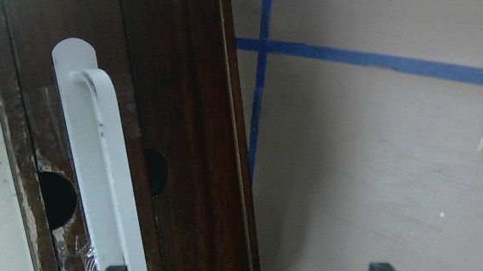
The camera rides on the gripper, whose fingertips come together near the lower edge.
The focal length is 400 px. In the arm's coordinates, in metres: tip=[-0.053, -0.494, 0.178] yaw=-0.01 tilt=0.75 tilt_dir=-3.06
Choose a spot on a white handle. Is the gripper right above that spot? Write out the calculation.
White handle: pixel (86, 89)
Spot straight below the gripper: (408, 178)
Offset right in the picture ≈ -0.145 m
Offset up in the picture ≈ 0.066 m
Picture right, in the arm's axes = (cos(yaw), sin(yaw)) = (cos(-0.01), sin(-0.01)) = (1.000, -0.010)
Picture up, in the arm's axes = (-sin(yaw), cos(yaw)) = (0.010, 1.000)
Move = offset right × picture right + offset up × picture up = -0.145 × (1.000, -0.010) + 0.066 × (0.010, 1.000) = (-0.144, 0.067) m
Goal = tip + move = (-0.053, -0.494) + (-0.144, 0.067) = (-0.197, -0.427) m
Length of the move = √((-0.144)² + 0.067²) = 0.159 m
Lined up (within 0.02 m)? 0.159 ≥ 0.02, so no
